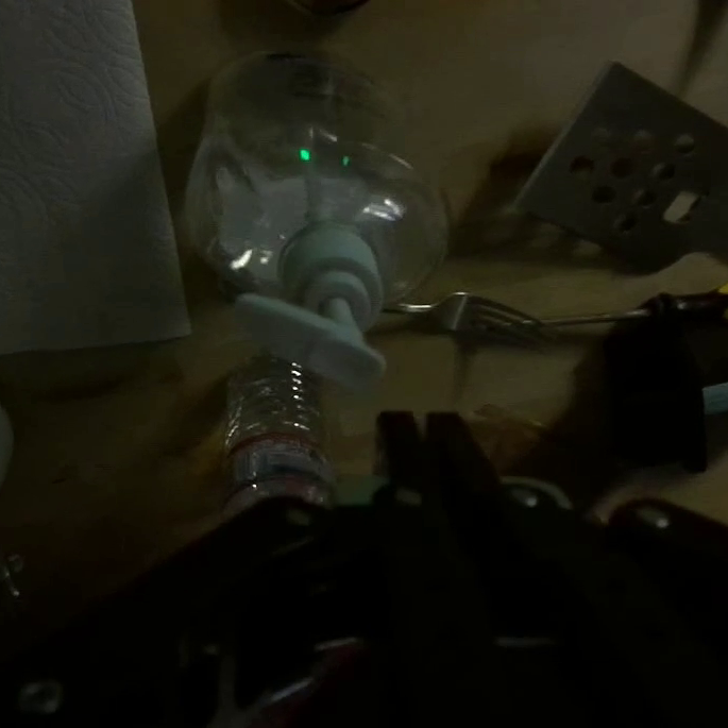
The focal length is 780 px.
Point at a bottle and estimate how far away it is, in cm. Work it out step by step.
Position in the image: (275, 458)
Edge pixels: (226, 433), (322, 433)
Apparent size = 322 - 226 = 96 px
True size ≈ 5.5 cm
Depth = focal length × true size / apparent size = 780 × 5.5 / 96 = 44.7 cm
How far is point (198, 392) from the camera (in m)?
0.523
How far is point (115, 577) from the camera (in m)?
0.622
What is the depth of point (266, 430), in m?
0.434
